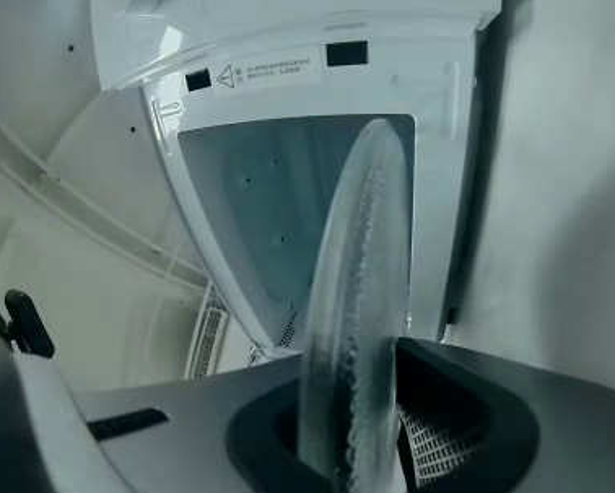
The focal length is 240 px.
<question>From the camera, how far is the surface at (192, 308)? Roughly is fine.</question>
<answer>Approx. 313 cm.</answer>
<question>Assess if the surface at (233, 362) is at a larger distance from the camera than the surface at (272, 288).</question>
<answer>Yes.</answer>
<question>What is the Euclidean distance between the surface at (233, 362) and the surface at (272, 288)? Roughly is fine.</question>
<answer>Approx. 322 cm.</answer>
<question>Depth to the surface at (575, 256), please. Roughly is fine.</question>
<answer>Approx. 4 cm.</answer>
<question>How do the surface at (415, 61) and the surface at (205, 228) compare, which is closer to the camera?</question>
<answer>The surface at (415, 61).</answer>
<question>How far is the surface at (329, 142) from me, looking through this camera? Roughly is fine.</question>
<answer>Approx. 39 cm.</answer>
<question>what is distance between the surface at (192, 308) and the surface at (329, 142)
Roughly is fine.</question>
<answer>Approx. 325 cm.</answer>
